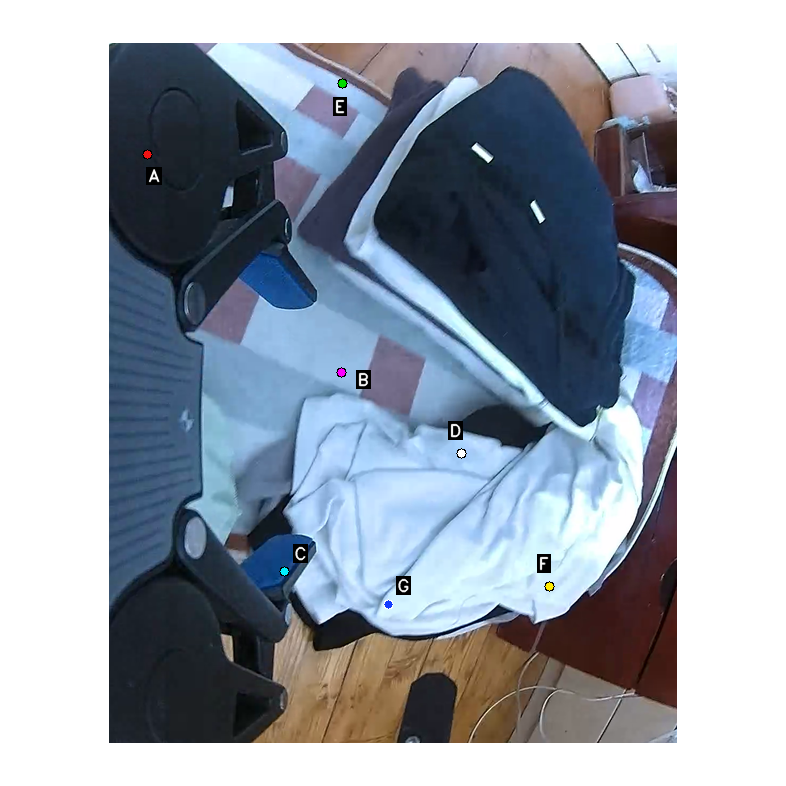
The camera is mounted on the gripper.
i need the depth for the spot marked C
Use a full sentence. In this image, the depth of the spot marked C is roughly 4.3 inches.
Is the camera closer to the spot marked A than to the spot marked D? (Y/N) Y
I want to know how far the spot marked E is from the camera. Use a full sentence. The distance between the lens and the spot marked E is 15.9 inches.
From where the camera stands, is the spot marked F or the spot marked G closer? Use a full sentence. Of the spot marked F and the spot marked G, the camera is closer to the spot marked G.
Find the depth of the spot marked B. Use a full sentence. Relative to the camera, the spot marked B sits at a depth of 16.7 inches.
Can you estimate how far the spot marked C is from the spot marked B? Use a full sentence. The direct distance between the spot marked B and the spot marked C works out to 12.8 inches.
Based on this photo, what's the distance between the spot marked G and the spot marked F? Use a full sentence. Going straight from the spot marked G to the spot marked F covers 8.6 inches.
